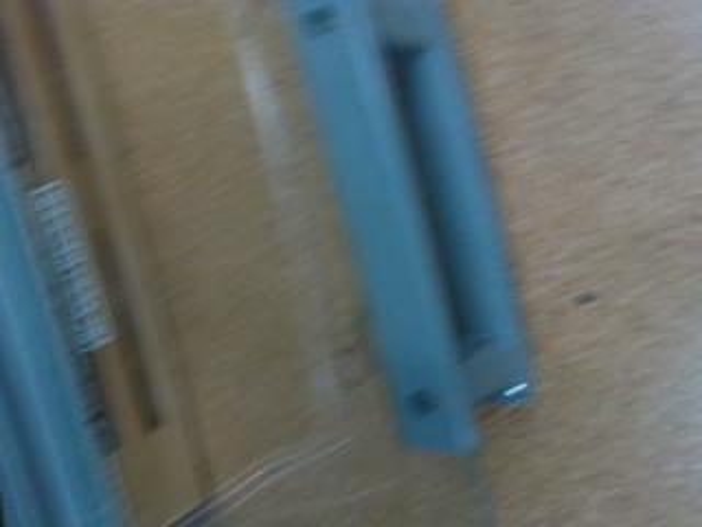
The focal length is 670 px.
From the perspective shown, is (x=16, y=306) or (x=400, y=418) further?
(x=16, y=306)

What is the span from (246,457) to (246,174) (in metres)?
0.130

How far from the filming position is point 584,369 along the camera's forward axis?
0.219 metres

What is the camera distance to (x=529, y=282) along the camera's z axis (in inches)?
8.72

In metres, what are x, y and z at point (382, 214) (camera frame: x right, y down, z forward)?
(0.005, -0.012, 0.172)

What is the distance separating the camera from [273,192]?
265 mm

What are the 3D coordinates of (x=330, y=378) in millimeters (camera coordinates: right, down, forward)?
(-13, 47, 272)

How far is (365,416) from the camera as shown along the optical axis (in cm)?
26.8

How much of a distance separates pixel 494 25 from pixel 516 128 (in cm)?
3.2

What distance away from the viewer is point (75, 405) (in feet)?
0.824

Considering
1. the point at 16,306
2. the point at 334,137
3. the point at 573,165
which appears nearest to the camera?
the point at 334,137

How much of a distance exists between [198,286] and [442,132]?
14.6 centimetres

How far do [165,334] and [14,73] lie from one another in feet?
0.413

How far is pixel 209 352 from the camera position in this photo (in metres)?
0.303

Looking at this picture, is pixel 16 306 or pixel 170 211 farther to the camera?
pixel 170 211

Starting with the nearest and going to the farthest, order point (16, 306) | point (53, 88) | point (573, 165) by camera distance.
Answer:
point (573, 165), point (16, 306), point (53, 88)

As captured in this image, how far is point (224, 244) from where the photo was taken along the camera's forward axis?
0.932 ft

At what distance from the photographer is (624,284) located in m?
0.207

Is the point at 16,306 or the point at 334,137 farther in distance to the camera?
the point at 16,306

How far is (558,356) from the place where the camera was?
222 millimetres

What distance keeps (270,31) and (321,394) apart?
0.469ft

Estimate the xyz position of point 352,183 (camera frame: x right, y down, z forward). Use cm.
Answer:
(-0.3, -2.1, 17.4)

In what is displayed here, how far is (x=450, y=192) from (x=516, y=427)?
0.090m
